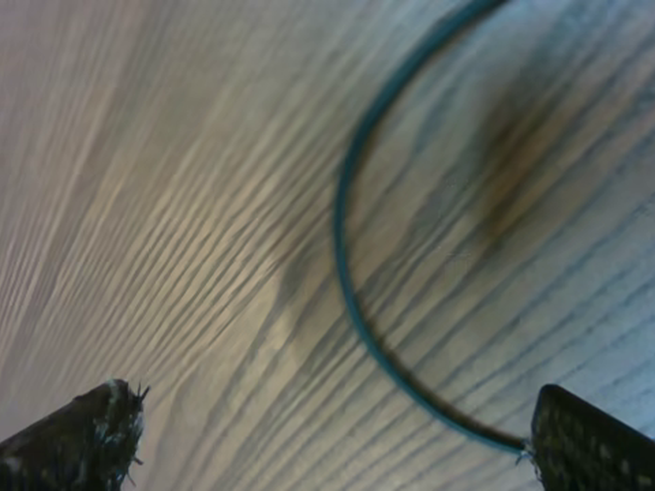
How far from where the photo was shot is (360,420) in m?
0.174

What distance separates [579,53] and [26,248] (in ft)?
0.819

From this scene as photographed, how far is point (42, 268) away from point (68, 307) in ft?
0.077

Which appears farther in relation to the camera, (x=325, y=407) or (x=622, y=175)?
(x=325, y=407)

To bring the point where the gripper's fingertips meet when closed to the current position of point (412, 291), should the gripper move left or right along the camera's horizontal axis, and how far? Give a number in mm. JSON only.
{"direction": "right", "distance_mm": 26}

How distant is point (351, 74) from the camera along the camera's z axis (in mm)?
132

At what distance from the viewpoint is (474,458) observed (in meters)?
0.158

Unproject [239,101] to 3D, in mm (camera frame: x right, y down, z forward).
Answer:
(-30, -49, 150)

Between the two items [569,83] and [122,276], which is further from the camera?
[122,276]

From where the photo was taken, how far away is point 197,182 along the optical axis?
0.168 metres

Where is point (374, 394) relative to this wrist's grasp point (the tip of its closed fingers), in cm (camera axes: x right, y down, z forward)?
(1.5, 2.2, 7.2)

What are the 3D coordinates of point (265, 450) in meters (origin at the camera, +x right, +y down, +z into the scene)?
(-0.028, 0.093, 0.202)

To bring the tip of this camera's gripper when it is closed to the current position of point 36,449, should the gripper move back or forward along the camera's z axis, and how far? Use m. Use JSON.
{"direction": "back", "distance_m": 0.030}

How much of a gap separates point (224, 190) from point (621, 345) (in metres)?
0.139

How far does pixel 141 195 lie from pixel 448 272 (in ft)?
0.410

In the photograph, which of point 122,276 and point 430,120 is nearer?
point 430,120

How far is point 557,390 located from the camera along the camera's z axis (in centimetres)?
8.6

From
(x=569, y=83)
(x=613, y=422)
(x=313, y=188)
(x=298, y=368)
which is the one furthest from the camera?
(x=298, y=368)

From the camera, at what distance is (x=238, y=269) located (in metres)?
0.174

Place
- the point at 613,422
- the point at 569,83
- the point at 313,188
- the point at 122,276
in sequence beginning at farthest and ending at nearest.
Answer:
the point at 122,276
the point at 313,188
the point at 569,83
the point at 613,422

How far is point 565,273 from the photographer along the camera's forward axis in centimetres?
12.5

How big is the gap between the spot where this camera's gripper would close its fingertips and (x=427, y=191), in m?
0.070

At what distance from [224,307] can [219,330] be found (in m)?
0.013

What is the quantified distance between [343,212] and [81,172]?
4.76 inches

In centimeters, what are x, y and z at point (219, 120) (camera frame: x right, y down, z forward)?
(-3.8, -4.4, 15.6)

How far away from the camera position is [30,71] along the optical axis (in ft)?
0.608

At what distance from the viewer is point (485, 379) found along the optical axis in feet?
0.480
